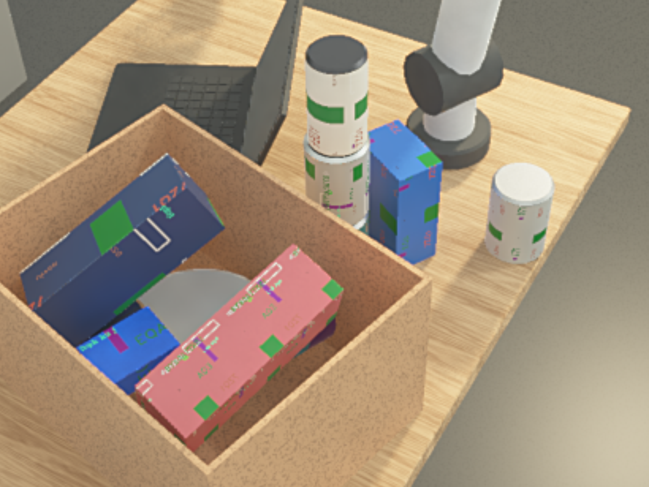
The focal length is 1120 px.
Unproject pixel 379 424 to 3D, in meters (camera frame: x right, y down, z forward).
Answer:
(0.057, 0.190, 1.186)

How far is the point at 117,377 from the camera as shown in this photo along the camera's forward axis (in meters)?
1.124

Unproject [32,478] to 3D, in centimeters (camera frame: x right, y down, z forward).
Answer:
(-31.5, 25.4, 120.5)

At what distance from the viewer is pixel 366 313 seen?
1.217 metres

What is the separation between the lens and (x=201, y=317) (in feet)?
4.372

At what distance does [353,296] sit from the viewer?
1215 mm

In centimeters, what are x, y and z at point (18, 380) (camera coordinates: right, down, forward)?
(-34.3, 15.3, 124.3)

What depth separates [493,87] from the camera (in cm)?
147.0

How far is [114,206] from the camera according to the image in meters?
1.183

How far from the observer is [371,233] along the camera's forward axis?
4.639 ft

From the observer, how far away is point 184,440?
1.011 metres

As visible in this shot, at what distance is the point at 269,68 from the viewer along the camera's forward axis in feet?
4.981
